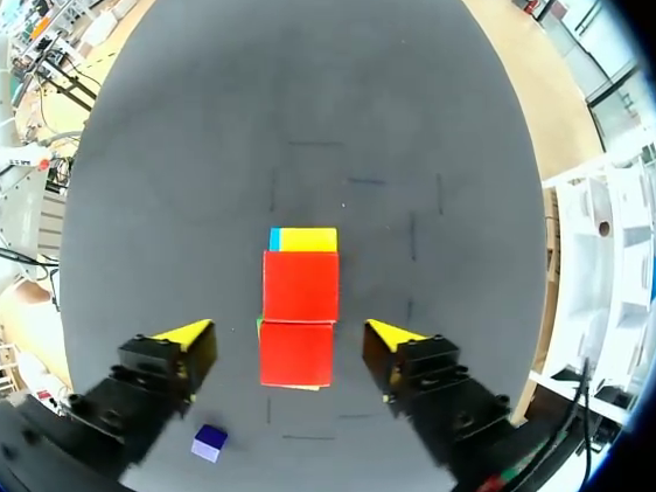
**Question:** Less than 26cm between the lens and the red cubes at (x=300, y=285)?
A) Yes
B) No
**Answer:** A

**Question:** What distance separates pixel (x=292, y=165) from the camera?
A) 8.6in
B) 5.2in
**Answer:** A

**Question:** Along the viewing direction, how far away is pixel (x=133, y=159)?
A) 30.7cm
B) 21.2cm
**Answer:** B

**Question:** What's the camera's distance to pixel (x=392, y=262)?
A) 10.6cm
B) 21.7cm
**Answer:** B

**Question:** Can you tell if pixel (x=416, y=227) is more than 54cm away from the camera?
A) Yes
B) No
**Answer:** B

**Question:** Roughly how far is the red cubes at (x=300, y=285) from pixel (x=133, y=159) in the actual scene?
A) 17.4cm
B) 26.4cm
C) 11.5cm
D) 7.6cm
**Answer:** B

